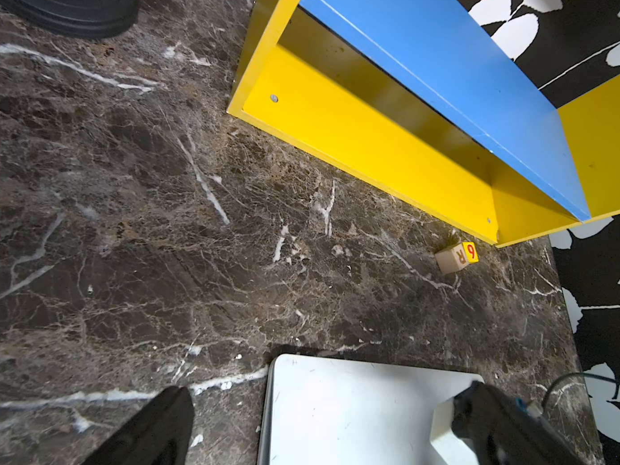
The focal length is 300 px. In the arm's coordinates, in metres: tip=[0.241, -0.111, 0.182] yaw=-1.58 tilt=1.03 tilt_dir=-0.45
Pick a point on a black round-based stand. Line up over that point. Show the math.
Black round-based stand: pixel (82, 3)
Going straight down, the gripper lands at: (196, 384)
Offset right in the picture ≈ -0.136 m
Offset up in the picture ≈ 0.262 m
Picture right, in the arm's axes = (cos(yaw), sin(yaw)) = (cos(-1.58), sin(-1.58)) = (-0.009, -1.000)
Picture up, in the arm's axes = (-sin(yaw), cos(yaw)) = (1.000, -0.009)
Move = offset right × picture right + offset up × picture up = -0.136 × (-0.009, -1.000) + 0.262 × (1.000, -0.009) = (0.263, 0.134) m
Target = tip + move = (0.241, -0.111) + (0.263, 0.134) = (0.504, 0.023) m
Length of the move = √(0.263² + 0.134²) = 0.295 m
Lined up before moving (within 0.02 m)? 0.295 ≥ 0.02, so no
